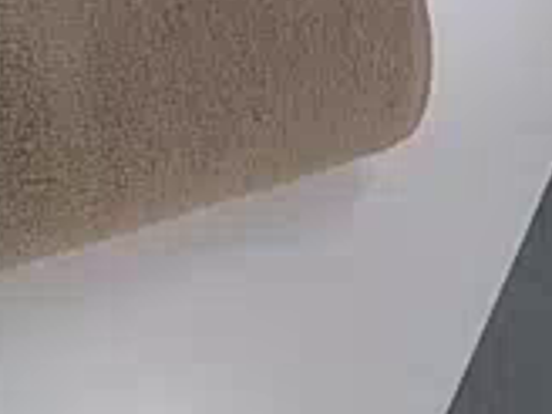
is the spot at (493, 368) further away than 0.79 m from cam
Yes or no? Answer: yes
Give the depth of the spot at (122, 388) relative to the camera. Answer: 0.273 m
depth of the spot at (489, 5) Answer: 0.357 m
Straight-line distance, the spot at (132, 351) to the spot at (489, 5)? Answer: 0.230 m
